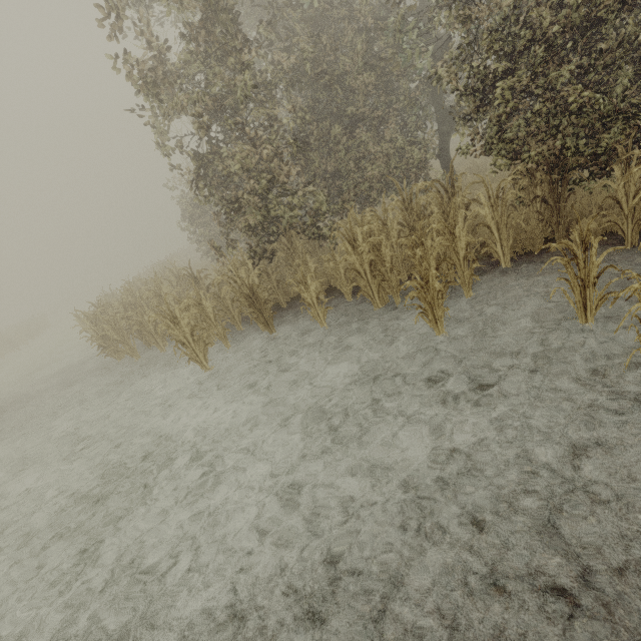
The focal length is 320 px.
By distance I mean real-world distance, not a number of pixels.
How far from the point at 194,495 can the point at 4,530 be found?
3.73 metres

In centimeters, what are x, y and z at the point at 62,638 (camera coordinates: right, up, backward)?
(-252, -311, -313)

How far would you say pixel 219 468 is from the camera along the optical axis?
4336 mm

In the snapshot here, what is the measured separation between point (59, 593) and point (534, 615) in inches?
187

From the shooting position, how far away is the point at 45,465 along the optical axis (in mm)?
6473

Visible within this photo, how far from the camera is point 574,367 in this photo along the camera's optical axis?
3430 mm

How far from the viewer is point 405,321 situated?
18.6 feet

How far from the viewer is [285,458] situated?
13.1ft

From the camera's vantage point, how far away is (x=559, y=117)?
511cm

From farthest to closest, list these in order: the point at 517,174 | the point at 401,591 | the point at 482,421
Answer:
the point at 517,174
the point at 482,421
the point at 401,591

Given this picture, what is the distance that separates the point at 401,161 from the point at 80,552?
1200 cm

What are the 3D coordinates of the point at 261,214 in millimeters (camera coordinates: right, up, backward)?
(-1537, 2771, -8406)

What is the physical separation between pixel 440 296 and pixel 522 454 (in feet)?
9.72

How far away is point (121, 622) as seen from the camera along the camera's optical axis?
304 centimetres

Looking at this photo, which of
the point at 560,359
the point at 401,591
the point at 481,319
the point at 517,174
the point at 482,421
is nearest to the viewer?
the point at 401,591

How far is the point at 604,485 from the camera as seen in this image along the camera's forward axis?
2.42m

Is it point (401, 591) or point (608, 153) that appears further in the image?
point (608, 153)

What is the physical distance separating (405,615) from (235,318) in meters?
7.28

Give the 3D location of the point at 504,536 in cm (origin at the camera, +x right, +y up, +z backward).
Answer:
(138, -162, -240)

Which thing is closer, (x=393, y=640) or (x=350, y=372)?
(x=393, y=640)

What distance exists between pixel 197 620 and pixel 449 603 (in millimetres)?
2137

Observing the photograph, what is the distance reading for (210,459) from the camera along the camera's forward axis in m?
4.58

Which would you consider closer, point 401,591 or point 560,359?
point 401,591
